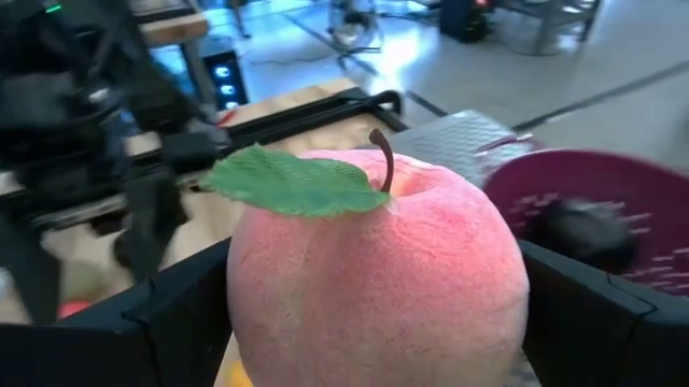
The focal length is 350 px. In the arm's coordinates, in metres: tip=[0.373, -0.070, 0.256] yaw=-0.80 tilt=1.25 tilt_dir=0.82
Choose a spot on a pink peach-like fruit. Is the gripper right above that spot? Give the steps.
Pink peach-like fruit: at (376, 268)
Where the gripper would land: (377, 252)
Error right in the image ≈ 0.000 m
Error up in the image ≈ -0.029 m
Image right, in the arm's axes = (cos(yaw), sin(yaw)) = (cos(-0.80), sin(-0.80)) = (0.697, -0.717)
Image up, in the arm's axes = (-sin(yaw), cos(yaw)) = (0.717, 0.697)
Move = error right × image right + error up × image up = 0.000 × (0.697, -0.717) + (-0.029) × (0.717, 0.697) = (-0.021, -0.020) m
Goal = tip + move = (0.373, -0.070) + (-0.021, -0.020) = (0.352, -0.090) m
Distance to move = √((-0.021)² + (-0.020)²) = 0.029 m
Lined up (within 0.02 m)? 0.029 ≥ 0.02, so no
